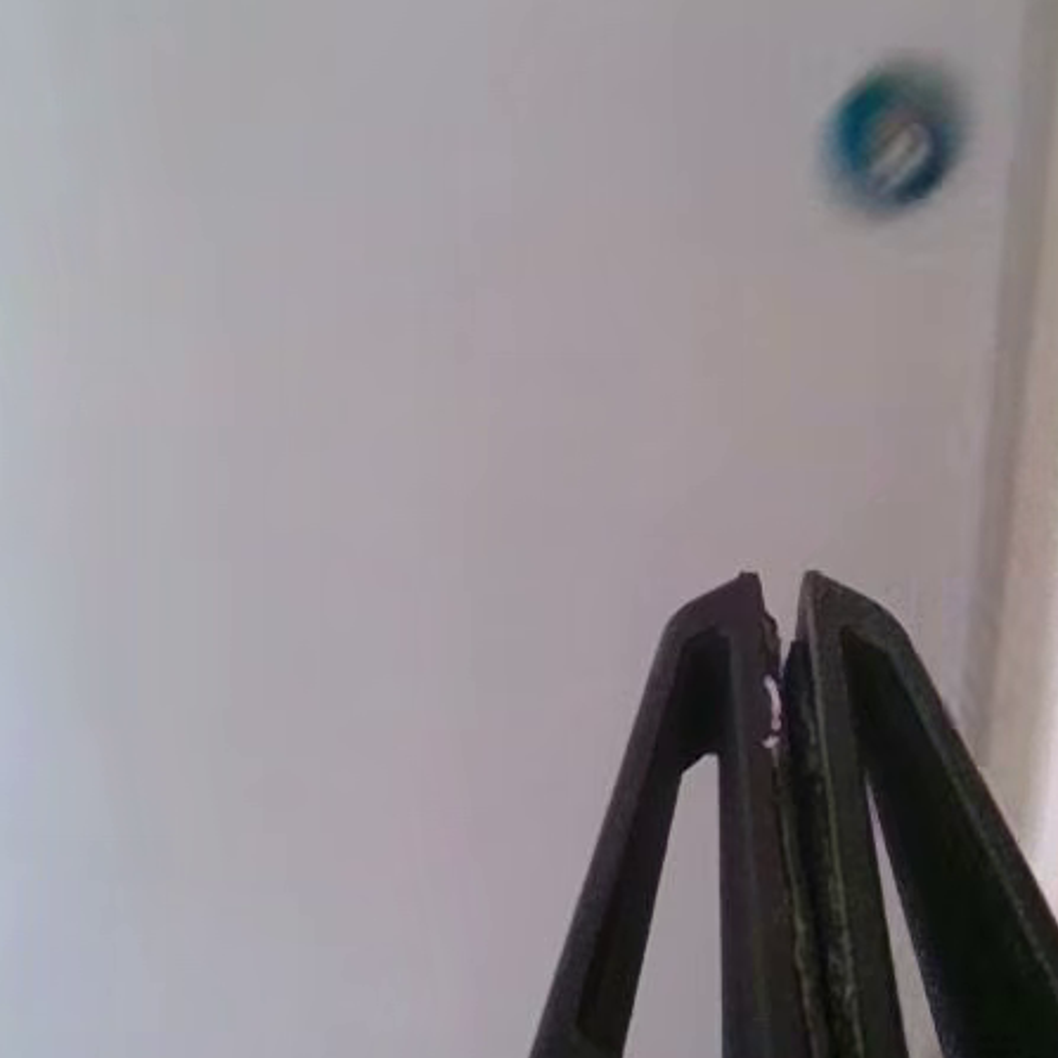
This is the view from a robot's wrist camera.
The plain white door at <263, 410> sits fifty-seven centimetres from the camera.
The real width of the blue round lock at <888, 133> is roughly five centimetres.
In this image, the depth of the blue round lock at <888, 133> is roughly fifty-eight centimetres.
